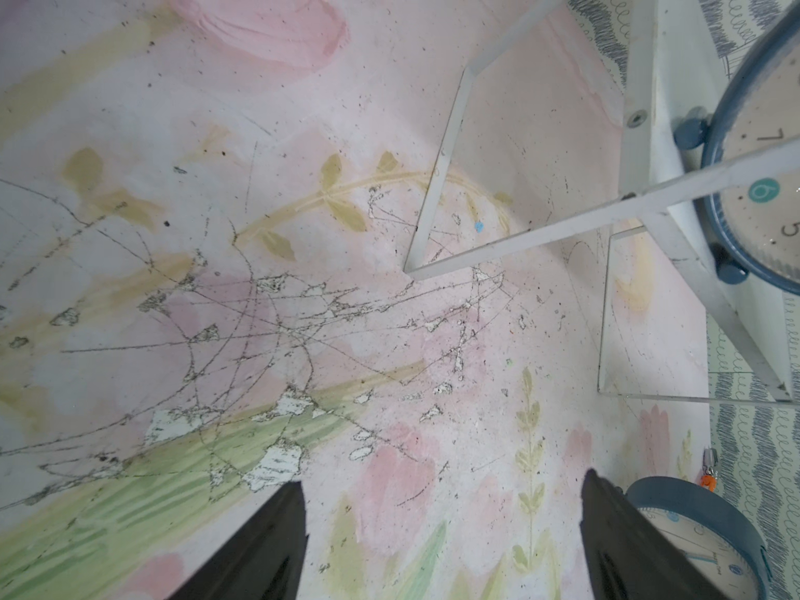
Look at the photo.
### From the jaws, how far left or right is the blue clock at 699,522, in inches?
right: 8.9 inches

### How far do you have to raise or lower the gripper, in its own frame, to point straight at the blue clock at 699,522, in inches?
down: 8.5 inches

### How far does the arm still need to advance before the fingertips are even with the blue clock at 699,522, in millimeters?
133 millimeters

